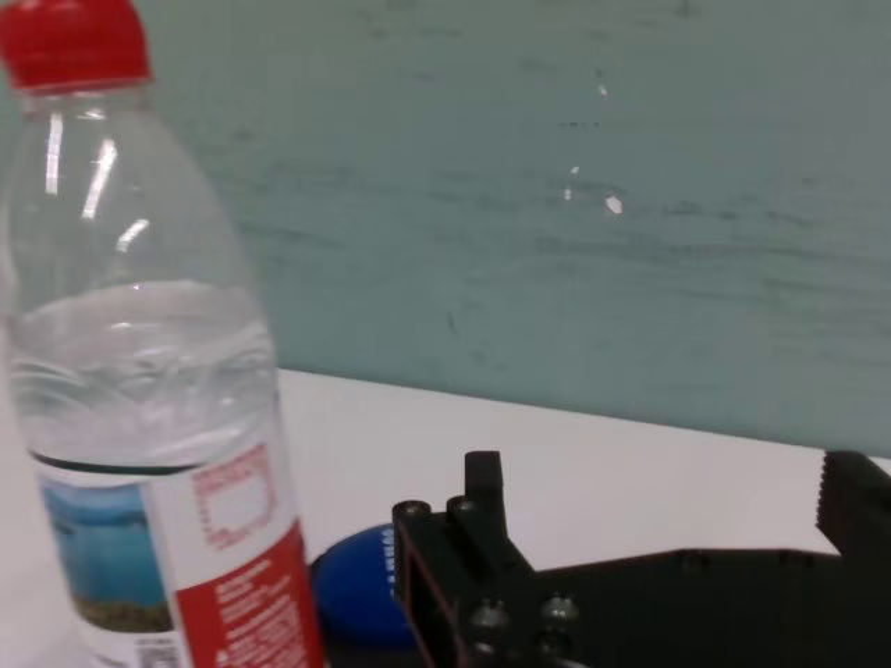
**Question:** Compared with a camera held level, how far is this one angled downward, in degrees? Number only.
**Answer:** 20

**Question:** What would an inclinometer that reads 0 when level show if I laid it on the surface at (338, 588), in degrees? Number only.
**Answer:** 15

